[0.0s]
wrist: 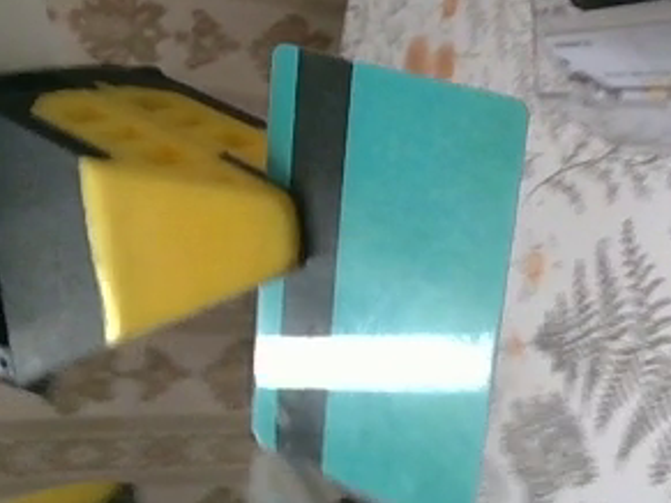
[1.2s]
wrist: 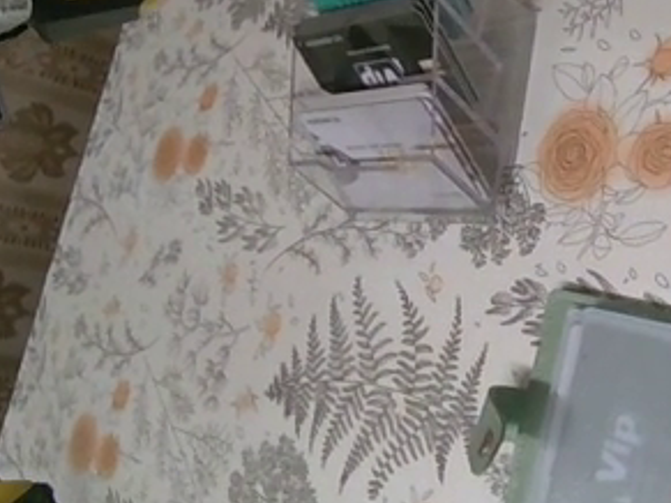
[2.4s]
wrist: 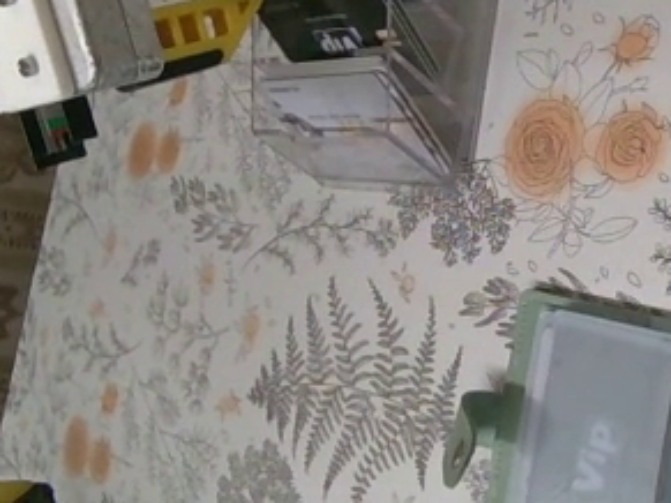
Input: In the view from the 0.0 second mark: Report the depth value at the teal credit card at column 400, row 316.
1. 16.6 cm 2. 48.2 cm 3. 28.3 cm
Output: 1
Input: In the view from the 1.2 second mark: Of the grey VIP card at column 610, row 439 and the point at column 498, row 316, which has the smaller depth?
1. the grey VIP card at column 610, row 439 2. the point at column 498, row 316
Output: 1
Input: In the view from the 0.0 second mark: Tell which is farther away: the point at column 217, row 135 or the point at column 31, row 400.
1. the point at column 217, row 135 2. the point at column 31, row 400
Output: 2
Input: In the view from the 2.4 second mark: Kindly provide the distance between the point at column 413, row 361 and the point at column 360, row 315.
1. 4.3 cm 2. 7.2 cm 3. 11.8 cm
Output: 1
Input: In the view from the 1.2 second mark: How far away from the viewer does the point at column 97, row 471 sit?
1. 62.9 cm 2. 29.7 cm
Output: 1
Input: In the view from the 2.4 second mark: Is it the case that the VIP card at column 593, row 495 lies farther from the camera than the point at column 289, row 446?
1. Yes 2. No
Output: 2
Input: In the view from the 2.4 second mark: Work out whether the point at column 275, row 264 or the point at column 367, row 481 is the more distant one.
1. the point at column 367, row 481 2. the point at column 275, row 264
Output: 2
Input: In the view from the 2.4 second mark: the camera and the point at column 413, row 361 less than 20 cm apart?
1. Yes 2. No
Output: 2
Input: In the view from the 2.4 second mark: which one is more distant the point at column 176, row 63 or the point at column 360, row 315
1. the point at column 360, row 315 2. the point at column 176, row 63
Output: 1
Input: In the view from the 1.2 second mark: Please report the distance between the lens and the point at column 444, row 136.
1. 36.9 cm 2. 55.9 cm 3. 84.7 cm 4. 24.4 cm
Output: 1
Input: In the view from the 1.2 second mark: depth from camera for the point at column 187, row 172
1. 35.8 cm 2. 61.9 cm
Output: 2
